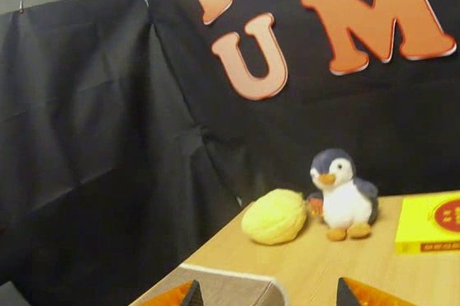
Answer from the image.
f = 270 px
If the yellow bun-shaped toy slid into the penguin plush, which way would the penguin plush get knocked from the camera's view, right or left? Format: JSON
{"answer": "right"}
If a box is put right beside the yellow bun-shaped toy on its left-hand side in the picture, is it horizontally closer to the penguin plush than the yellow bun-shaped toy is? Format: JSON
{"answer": "no"}
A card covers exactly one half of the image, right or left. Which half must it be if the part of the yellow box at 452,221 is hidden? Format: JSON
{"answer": "right"}
